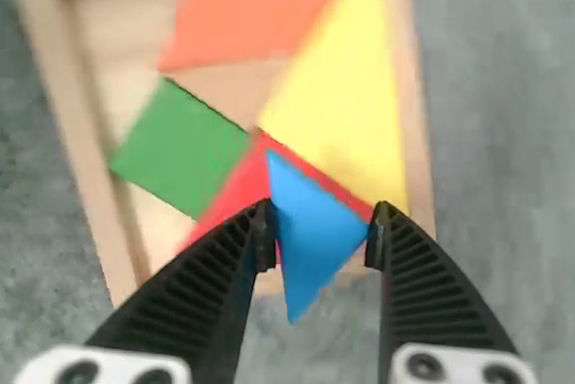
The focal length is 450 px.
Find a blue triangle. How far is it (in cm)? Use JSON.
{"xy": [308, 239], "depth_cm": 14.1}
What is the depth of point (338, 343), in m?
0.187
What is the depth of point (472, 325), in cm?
8.4
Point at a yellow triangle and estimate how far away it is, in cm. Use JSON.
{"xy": [348, 105], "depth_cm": 15.7}
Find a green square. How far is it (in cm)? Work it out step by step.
Pixel: (178, 150)
Edges: (136, 122), (225, 181)
Apparent size = √((225 − 136)² + (181 − 122)²) = 107 px
Real size ≈ 3.5 cm
Depth = focal length × real size ÷ apparent size = 450 × 3.5 ÷ 107 = 14.7 cm
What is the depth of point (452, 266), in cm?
10.2
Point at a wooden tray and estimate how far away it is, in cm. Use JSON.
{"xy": [44, 55], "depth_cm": 14.2}
